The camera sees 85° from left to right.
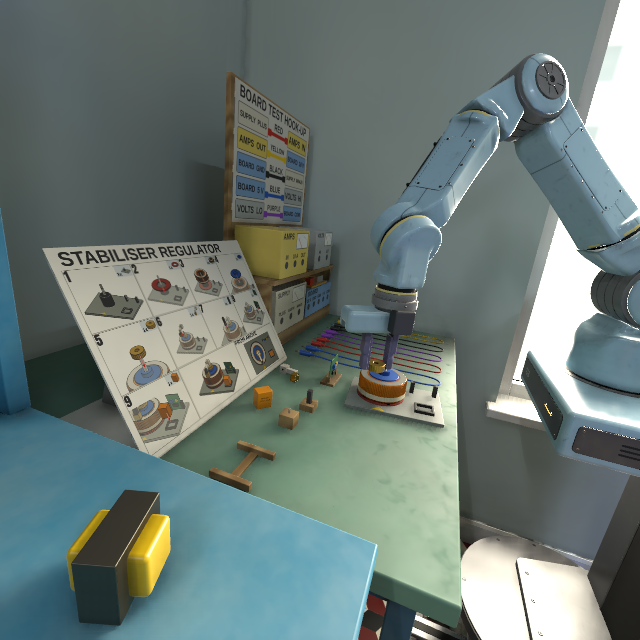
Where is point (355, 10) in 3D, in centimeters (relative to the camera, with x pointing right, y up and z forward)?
(10.6, 92.8, 103.7)

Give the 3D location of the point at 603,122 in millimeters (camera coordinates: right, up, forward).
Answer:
(1827, 1273, 2229)

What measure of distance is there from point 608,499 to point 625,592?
416 mm

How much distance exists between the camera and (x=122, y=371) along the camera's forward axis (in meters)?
0.46

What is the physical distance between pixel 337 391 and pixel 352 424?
11.6cm

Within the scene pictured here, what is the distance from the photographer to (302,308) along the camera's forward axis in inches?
39.69

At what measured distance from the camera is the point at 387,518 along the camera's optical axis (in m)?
0.41

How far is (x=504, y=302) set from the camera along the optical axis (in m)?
1.08

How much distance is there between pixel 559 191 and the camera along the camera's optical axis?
23.20 inches

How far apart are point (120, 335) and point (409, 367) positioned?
0.64m

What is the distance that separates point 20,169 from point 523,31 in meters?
1.23

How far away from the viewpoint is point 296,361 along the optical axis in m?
0.83

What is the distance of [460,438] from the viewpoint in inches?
48.55

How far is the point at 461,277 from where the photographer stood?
3.635 feet

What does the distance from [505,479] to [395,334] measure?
1.04 metres

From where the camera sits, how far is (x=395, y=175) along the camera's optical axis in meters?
1.11

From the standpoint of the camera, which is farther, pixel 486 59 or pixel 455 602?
pixel 486 59

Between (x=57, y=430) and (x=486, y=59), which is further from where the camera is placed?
(x=486, y=59)

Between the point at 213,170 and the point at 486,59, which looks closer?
the point at 486,59

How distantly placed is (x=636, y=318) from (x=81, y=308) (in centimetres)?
86.9

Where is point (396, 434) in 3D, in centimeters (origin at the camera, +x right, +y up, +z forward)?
(12.9, -19.2, 58.1)

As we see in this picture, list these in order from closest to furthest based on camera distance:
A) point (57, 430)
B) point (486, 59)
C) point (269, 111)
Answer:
1. point (57, 430)
2. point (269, 111)
3. point (486, 59)

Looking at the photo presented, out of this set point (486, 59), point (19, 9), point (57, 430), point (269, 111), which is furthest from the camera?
point (486, 59)
